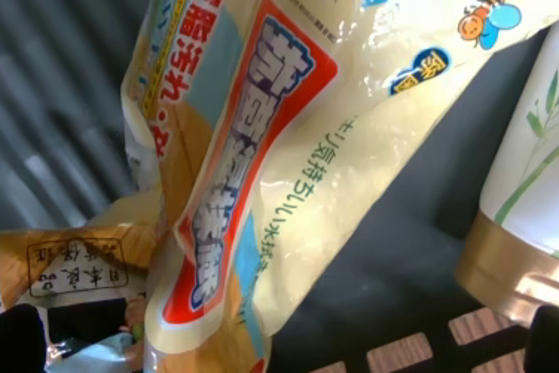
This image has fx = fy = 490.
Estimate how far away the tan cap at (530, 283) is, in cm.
16.3
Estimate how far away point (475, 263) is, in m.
0.167
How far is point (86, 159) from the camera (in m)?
0.191
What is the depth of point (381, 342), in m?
0.210
